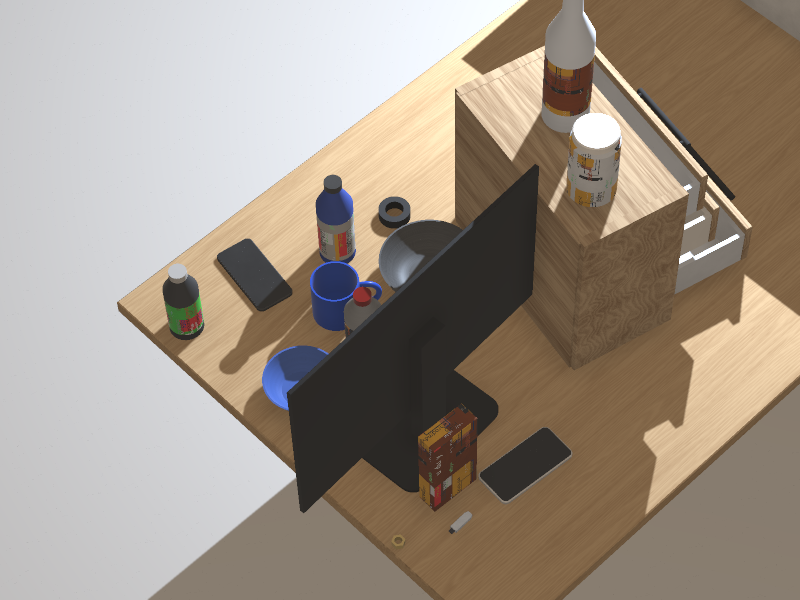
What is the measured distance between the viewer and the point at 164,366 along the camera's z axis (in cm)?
468.4

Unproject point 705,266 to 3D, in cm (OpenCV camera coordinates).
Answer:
(50.6, -5.5, 363.5)

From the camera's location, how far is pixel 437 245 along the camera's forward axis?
3.72m

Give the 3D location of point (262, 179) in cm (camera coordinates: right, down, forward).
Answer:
(-31.1, -27.3, 496.9)

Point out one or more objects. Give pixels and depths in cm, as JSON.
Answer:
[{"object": "phone", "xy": [254, 275], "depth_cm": 369.9}]

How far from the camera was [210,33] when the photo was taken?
5225 mm

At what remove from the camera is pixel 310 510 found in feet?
14.68

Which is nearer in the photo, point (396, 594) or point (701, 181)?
point (701, 181)

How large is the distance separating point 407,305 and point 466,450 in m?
0.28

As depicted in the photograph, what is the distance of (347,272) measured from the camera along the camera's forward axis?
3.63 m

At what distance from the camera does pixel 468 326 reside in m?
3.45

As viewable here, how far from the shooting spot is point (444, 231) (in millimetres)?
3718

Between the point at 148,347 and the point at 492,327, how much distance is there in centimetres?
136.9

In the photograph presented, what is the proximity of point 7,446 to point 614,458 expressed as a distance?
1589mm

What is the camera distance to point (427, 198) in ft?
12.46

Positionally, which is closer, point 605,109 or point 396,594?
point 605,109

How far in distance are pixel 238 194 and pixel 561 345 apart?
5.044 ft

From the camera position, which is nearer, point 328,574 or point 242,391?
point 242,391
